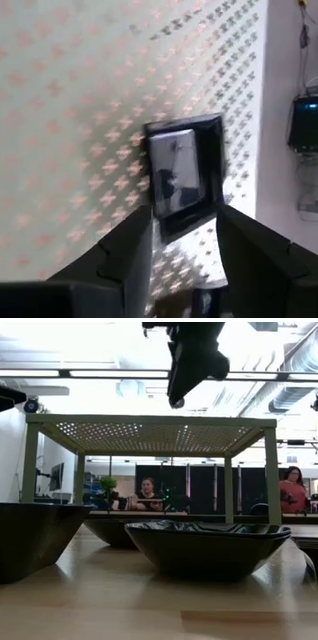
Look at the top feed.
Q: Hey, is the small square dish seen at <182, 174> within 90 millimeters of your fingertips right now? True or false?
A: True
